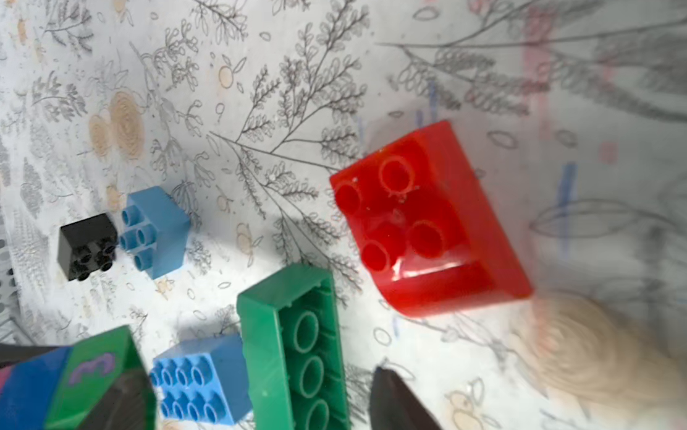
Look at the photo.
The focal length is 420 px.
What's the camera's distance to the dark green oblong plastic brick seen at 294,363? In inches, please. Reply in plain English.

The range from the camera to the dark green oblong plastic brick seen at 294,363 is 5.9 inches.

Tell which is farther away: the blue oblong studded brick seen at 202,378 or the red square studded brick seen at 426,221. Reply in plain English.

Of the two, the blue oblong studded brick seen at 202,378 and the red square studded brick seen at 426,221, the farther is the blue oblong studded brick.

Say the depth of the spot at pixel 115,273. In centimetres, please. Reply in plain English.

The depth of the spot at pixel 115,273 is 27.9 centimetres.

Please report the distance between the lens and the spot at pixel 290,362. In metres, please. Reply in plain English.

The camera sees the spot at pixel 290,362 at a depth of 0.150 metres.

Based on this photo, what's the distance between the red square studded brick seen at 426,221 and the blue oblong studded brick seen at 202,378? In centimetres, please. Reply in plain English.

The blue oblong studded brick seen at 202,378 lies at a distance from the red square studded brick seen at 426,221 of about 13.7 centimetres.

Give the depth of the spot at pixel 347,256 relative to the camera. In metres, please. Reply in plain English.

In camera coordinates, the spot at pixel 347,256 has a depth of 0.155 metres.

